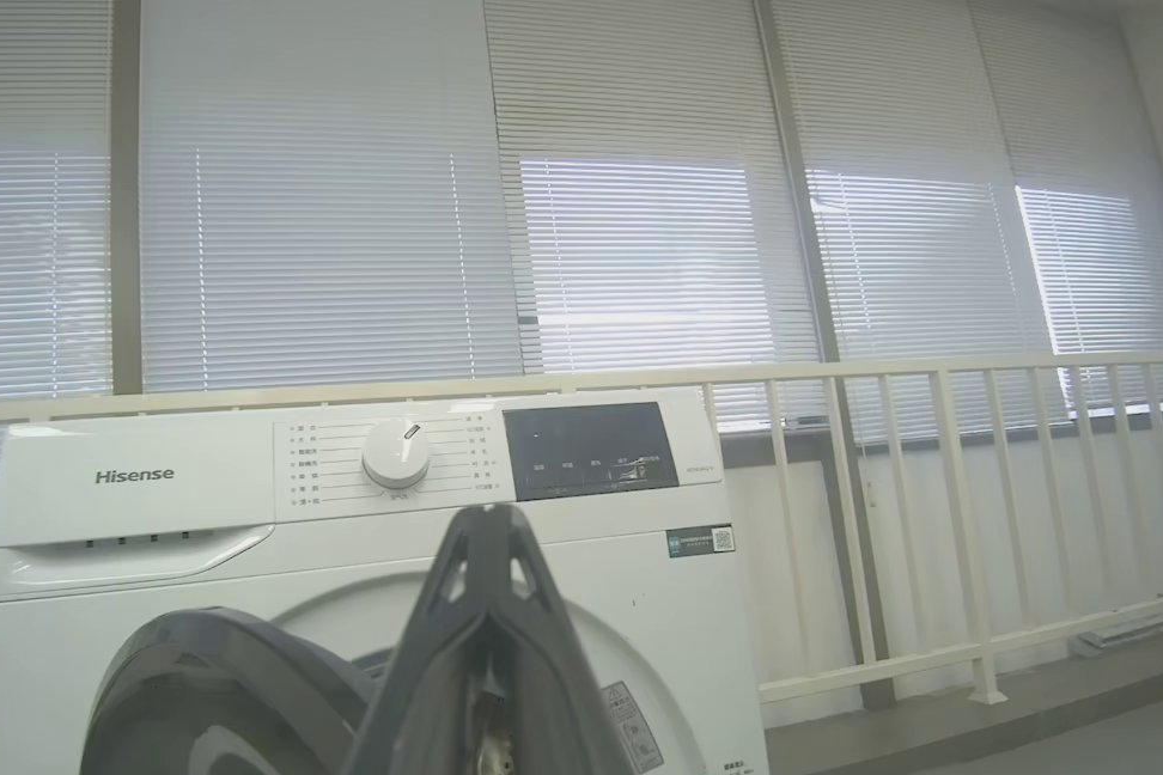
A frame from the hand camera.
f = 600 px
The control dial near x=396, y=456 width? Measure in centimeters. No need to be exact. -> 5 cm.
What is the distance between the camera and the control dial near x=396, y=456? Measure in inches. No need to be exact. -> 18 in.
